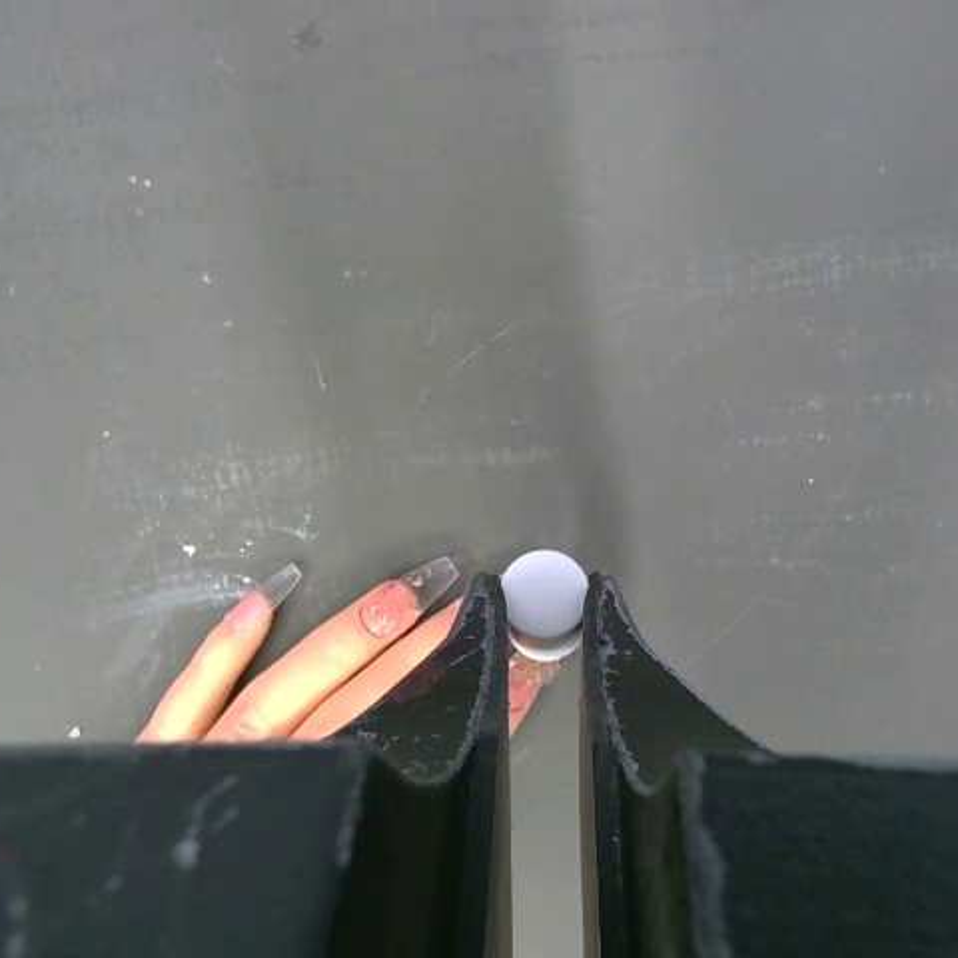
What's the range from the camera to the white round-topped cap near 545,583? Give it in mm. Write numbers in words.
One hundred thirty millimetres
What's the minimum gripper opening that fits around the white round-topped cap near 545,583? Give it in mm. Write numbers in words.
Thirteen millimetres
